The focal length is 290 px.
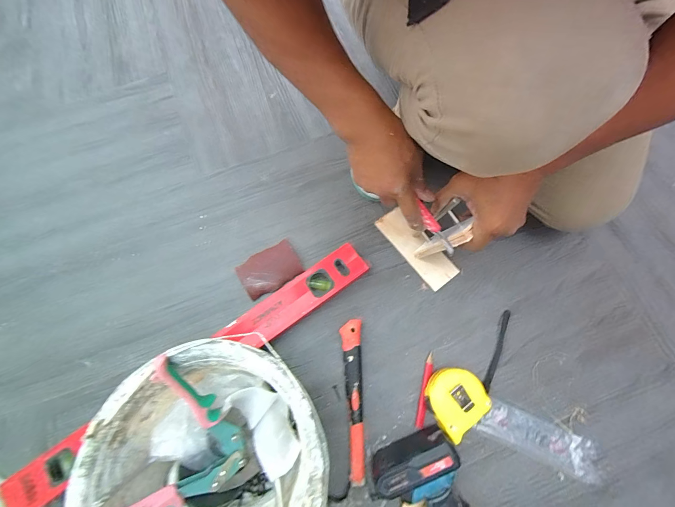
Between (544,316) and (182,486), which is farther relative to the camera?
(544,316)

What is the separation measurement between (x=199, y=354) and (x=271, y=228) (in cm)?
26.7

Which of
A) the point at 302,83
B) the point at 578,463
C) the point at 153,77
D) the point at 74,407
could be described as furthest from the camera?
the point at 153,77

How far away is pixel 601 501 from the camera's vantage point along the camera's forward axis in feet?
1.301

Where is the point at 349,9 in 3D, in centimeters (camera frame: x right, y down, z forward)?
(1.5, -31.1, 37.5)

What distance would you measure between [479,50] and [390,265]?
13.92 inches

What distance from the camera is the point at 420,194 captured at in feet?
1.247

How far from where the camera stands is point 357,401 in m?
0.428

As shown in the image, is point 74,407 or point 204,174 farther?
point 204,174

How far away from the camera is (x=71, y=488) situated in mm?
292

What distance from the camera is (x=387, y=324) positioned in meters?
0.481

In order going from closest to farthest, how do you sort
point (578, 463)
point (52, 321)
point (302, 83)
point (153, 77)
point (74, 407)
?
point (302, 83) < point (578, 463) < point (74, 407) < point (52, 321) < point (153, 77)

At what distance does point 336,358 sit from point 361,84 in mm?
382

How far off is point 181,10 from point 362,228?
0.764 m

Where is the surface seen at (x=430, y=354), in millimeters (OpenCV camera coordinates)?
(146, 158, 462)

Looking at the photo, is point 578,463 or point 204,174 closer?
point 578,463

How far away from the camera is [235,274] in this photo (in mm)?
516

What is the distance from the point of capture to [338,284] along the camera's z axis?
1.577 ft

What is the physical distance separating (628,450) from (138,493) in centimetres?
64.7

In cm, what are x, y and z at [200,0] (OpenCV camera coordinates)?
(-35.4, -65.1, 75.7)

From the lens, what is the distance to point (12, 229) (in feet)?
1.849

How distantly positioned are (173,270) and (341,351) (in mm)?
332

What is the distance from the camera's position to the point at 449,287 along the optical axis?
1.633 ft
